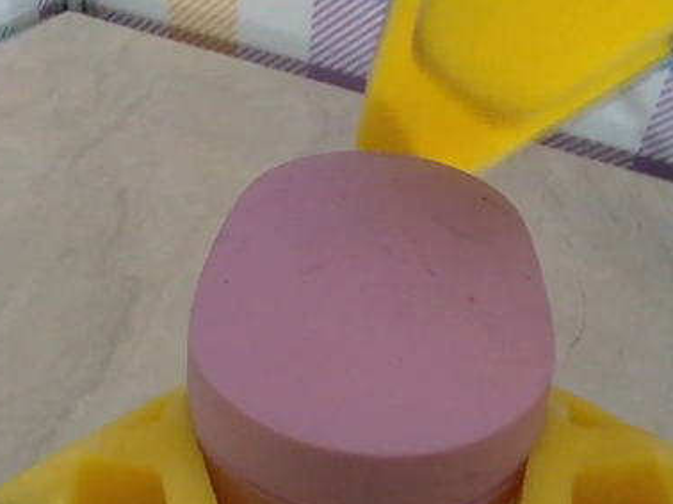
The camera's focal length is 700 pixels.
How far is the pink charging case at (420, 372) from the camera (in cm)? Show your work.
Physical span ≈ 3.5 cm
Edge pixels: (190, 363), (551, 378)
Span in the image = √((551 − 190)² + (378 − 363)²) = 361 px
Distance from the camera = focal length × physical span ÷ span in the image = 700 × 3.5 ÷ 361 = 6.8 cm
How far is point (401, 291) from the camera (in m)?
0.07
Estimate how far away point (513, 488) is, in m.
0.07
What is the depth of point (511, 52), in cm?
7.0
